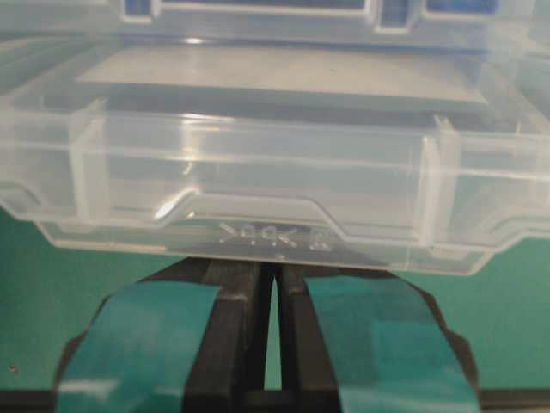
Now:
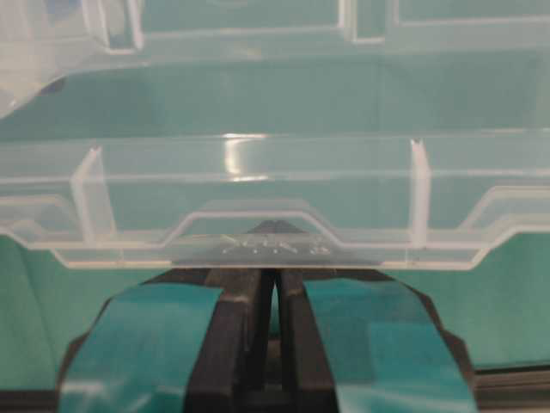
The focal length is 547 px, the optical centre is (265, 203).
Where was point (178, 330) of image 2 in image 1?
moved
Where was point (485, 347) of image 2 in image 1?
out of view
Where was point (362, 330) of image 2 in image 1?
on the gripper
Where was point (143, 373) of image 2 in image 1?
on the gripper
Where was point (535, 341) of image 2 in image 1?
out of view
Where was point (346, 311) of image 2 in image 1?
on the gripper
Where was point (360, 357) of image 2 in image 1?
on the gripper
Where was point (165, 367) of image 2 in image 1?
on the gripper
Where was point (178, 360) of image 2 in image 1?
on the gripper
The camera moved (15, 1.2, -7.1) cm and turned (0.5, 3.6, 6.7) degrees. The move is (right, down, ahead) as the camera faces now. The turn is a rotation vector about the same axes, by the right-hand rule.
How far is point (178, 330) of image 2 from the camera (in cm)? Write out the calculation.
Same point in image 1: it moved, so can't triangulate
Depth ~ 7.6 cm
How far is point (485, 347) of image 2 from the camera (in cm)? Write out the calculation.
Same point in image 1: out of view, so can't triangulate
Depth ~ 39.0 cm
